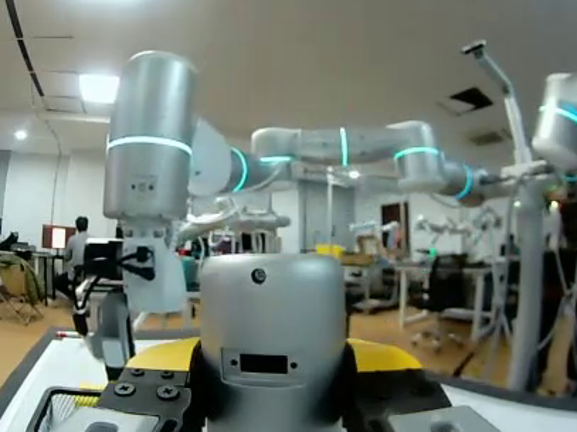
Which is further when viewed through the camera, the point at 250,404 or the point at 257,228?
the point at 257,228

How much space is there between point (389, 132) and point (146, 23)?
2.135 metres

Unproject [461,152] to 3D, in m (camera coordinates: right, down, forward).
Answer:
(3.005, -1.095, 4.518)

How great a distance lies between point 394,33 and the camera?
195.9 cm

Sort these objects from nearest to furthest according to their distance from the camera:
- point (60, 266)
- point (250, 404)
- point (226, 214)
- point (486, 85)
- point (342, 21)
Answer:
point (250, 404), point (226, 214), point (342, 21), point (486, 85), point (60, 266)

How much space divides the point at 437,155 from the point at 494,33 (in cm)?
202.6

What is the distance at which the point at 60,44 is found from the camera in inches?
67.81

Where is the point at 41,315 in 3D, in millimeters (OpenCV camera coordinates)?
(-3007, 1233, 2608)

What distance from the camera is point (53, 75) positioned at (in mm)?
2139

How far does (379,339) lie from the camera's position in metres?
2.843

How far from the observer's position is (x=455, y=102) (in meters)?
2.935

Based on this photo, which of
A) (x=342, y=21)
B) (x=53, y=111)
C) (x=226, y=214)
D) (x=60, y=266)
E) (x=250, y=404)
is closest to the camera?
(x=250, y=404)

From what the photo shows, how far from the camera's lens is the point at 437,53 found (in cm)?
211.1

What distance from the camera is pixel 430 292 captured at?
2.552 meters

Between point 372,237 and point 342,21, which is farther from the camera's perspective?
point 372,237

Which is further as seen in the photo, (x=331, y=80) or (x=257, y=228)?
(x=331, y=80)

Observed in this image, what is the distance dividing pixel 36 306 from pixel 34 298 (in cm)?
84.5

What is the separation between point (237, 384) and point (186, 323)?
1.613 m

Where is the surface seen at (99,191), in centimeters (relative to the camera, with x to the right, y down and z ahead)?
(-303.5, -38.5, 415.9)

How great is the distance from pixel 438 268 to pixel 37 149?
5.875 m

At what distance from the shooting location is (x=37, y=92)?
2.325 meters

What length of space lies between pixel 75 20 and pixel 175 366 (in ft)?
8.742

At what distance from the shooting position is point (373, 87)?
2.851 m
